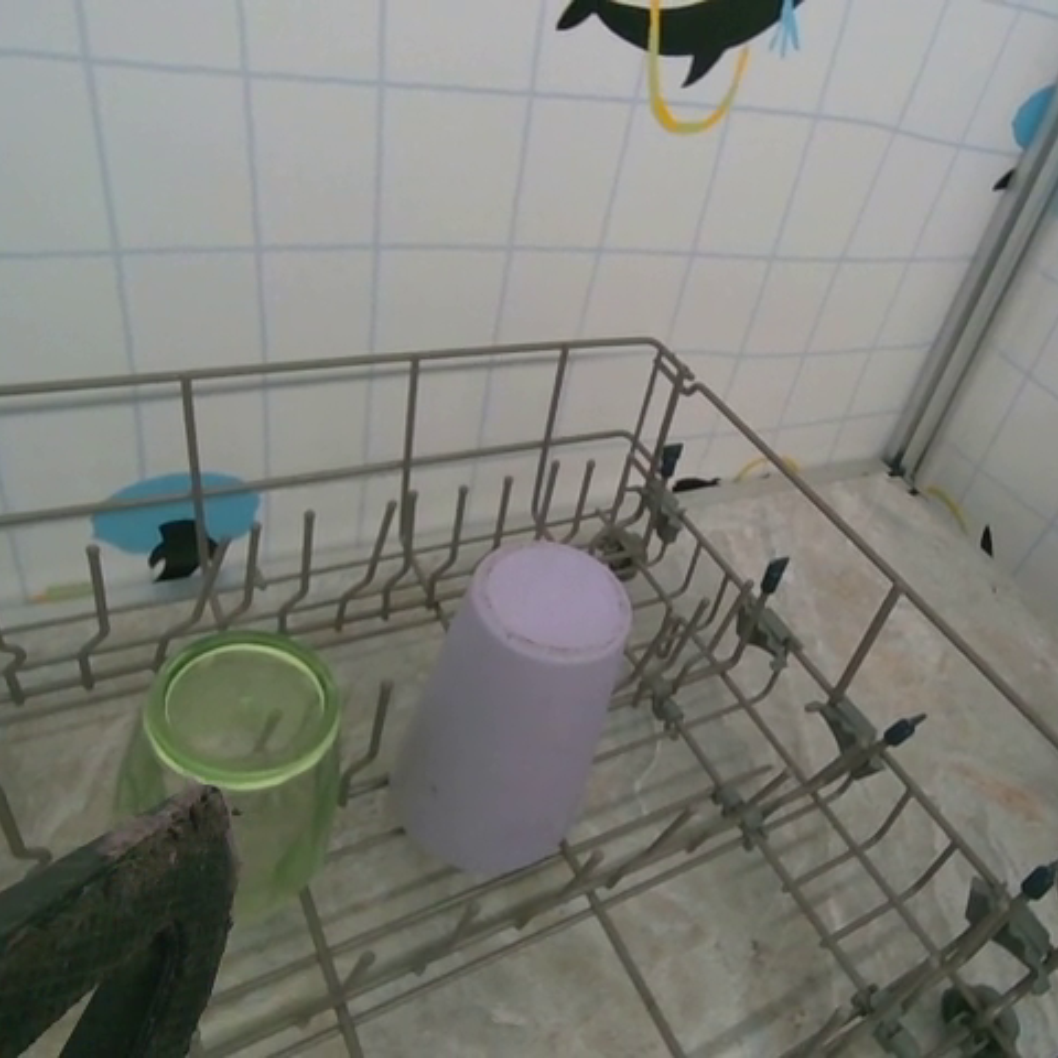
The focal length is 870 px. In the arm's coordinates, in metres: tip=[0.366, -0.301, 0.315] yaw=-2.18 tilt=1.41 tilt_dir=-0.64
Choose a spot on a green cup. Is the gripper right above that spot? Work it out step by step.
Green cup: pixel (234, 750)
Where the gripper would land: below the picture
Offset right in the picture ≈ -0.102 m
Offset up in the picture ≈ 0.131 m
Picture right, in the arm's axes = (cos(yaw), sin(yaw)) = (cos(-2.18), sin(-2.18)) = (-0.572, -0.820)
Picture up, in the arm's axes = (-sin(yaw), cos(yaw)) = (0.820, -0.572)
Move = offset right · picture right + offset up · picture up = -0.102 · (-0.572, -0.820) + 0.131 · (0.820, -0.572) = (0.166, 0.009) m
Target = tip + move = (0.366, -0.301) + (0.166, 0.009) = (0.532, -0.292) m
Length of the move = √(0.166² + 0.009²) = 0.166 m
Lined up (within 0.02 m)? 0.166 ≥ 0.02, so no
